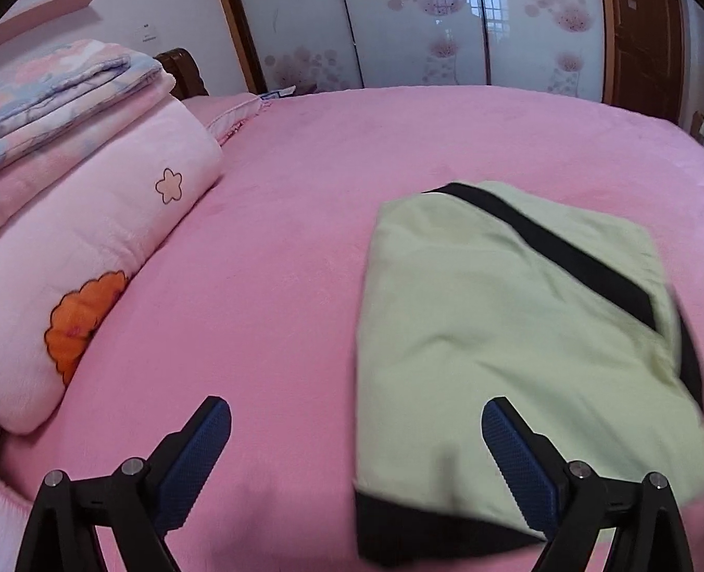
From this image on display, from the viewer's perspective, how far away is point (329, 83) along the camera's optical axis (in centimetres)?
157.0

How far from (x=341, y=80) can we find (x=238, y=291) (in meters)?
1.667

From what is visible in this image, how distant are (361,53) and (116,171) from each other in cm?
155.7

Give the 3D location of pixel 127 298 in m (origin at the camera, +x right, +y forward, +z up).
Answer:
(-0.316, 0.373, -0.011)

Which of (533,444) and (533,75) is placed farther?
(533,75)

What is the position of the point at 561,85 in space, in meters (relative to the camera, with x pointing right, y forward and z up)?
(1.088, 1.174, 1.090)

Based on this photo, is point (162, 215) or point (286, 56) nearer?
point (162, 215)

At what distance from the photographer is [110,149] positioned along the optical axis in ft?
1.064

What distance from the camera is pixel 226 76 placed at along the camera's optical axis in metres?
1.353

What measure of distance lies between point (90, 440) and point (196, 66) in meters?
1.404

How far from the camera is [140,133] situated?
1.219 ft

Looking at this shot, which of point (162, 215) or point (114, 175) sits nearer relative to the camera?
point (114, 175)

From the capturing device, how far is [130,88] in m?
0.321

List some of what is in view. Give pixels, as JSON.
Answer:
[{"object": "light green garment", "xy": [510, 345]}, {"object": "pink bed", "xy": [276, 282]}]

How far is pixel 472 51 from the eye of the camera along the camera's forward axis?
4.021ft

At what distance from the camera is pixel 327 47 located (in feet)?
4.595

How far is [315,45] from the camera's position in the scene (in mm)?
1403

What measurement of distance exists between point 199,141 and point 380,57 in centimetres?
138.8
